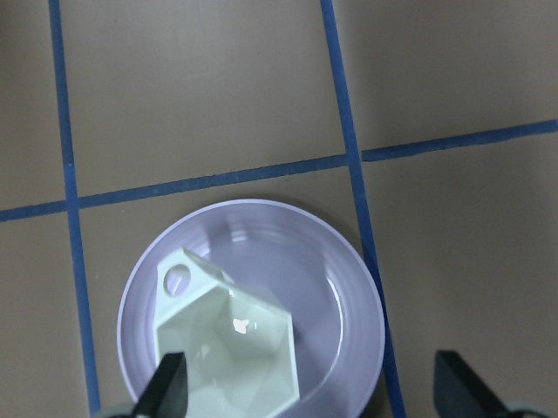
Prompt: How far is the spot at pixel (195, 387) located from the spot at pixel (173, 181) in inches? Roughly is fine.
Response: 6

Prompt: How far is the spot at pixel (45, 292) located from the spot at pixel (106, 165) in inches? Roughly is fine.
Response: 5

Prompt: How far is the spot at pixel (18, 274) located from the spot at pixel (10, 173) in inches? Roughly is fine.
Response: 3

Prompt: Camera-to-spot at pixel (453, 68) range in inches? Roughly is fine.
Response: 13

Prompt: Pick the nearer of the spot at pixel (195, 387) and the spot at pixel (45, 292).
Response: spot at pixel (195, 387)

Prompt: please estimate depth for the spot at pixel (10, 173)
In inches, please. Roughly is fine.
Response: 14

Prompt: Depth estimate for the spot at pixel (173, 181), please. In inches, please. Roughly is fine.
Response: 13

